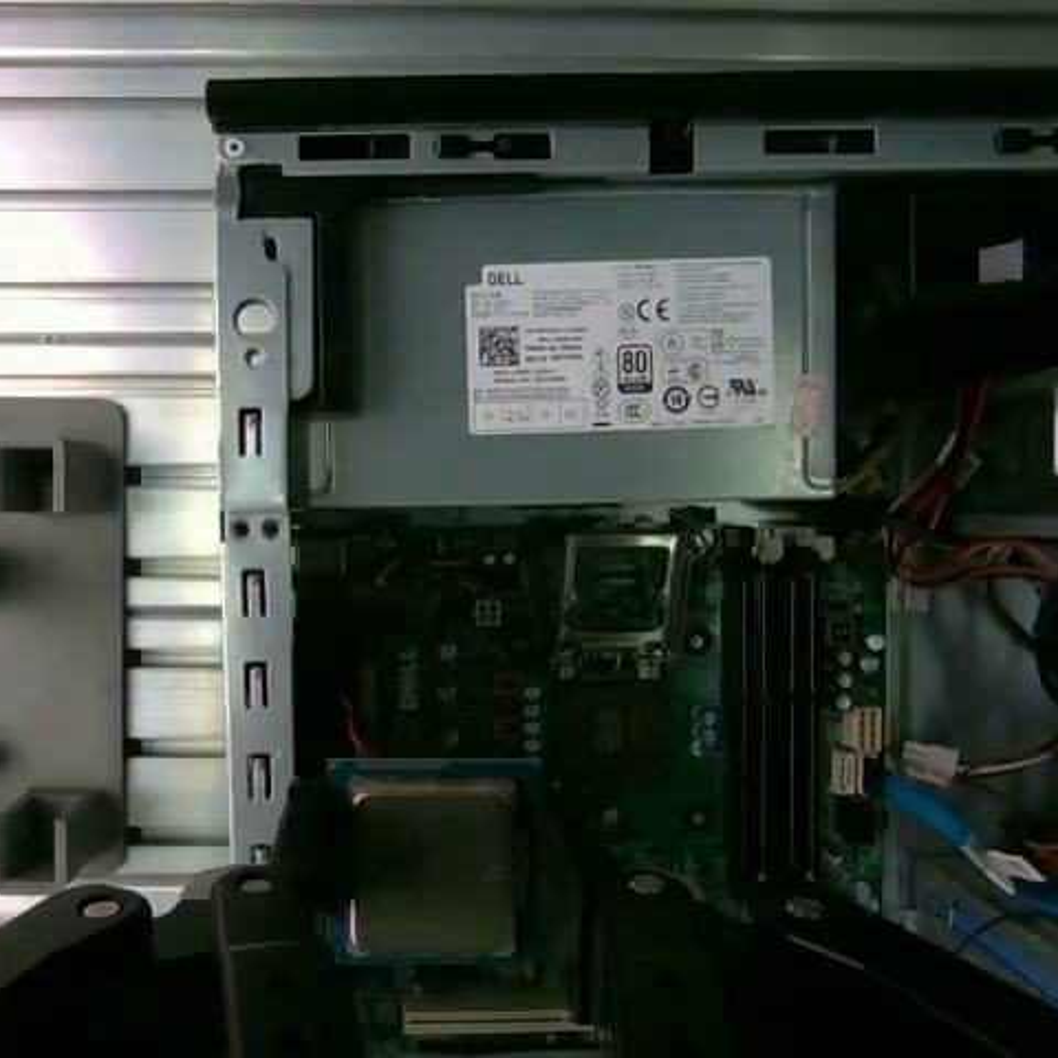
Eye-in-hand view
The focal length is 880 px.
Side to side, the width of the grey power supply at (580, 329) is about 7.7 cm.
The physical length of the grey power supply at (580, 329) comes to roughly 11.8 cm.
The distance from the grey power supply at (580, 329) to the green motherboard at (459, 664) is 18.0 cm.
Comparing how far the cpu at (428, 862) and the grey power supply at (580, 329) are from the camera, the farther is the grey power supply.
